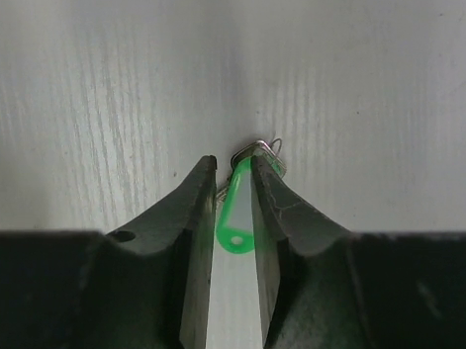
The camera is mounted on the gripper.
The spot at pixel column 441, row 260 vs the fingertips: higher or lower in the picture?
The spot at pixel column 441, row 260 is lower in the picture.
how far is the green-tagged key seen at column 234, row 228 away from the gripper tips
Around 48 mm to the green-tagged key seen at column 234, row 228.
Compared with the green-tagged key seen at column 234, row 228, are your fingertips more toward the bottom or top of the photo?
The fingertips are closer to the top edge than the green-tagged key seen at column 234, row 228.
